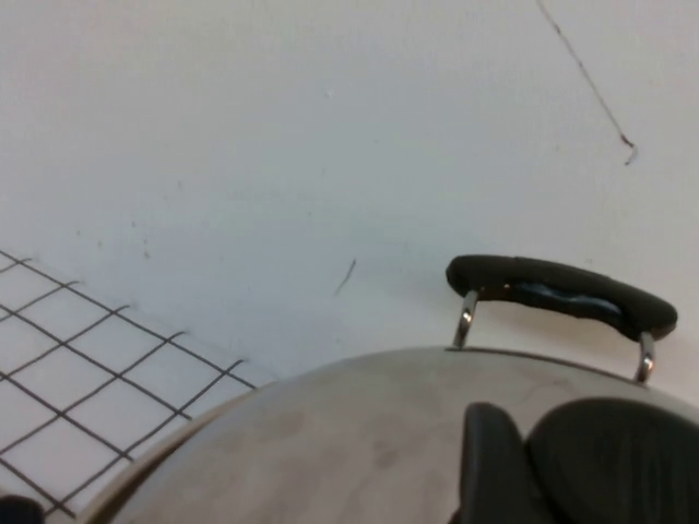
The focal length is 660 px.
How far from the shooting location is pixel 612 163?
236 mm

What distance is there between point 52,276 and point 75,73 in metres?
0.204

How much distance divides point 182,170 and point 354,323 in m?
0.118

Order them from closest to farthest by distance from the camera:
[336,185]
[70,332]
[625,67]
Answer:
1. [625,67]
2. [336,185]
3. [70,332]

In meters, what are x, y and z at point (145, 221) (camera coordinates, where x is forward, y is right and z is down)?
(0.398, -0.121, -0.033)

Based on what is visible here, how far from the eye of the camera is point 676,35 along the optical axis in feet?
0.678

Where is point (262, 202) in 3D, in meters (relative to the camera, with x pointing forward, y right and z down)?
(0.326, -0.042, -0.036)

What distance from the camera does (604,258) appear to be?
255 mm

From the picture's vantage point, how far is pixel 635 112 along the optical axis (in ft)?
0.735

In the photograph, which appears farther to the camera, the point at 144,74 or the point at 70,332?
the point at 70,332

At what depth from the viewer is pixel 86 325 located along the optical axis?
45.7cm

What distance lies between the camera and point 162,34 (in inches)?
11.73

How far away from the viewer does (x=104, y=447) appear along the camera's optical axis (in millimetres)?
373

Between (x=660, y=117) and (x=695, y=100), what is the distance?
0.011 meters

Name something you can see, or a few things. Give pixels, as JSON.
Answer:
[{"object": "lid", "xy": [328, 436]}, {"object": "knob", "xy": [618, 465]}]

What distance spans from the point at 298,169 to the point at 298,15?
0.224 ft

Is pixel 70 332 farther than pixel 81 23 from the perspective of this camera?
Yes

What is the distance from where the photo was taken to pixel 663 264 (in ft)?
0.803
